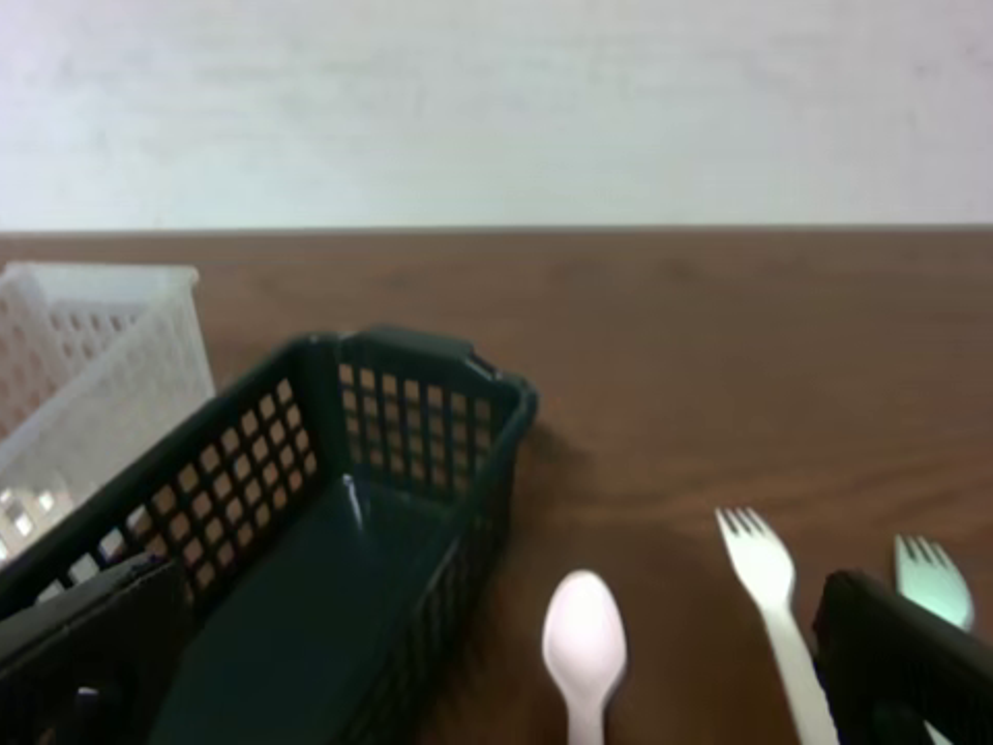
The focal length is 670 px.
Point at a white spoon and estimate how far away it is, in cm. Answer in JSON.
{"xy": [582, 621], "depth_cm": 27.5}
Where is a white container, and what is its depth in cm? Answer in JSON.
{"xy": [3, 410], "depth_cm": 37.4}
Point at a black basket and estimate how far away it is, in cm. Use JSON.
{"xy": [375, 410], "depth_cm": 33.6}
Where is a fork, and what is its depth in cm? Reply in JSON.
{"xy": [931, 586], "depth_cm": 27.5}
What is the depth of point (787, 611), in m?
0.28
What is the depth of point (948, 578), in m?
0.28
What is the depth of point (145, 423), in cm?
33.0
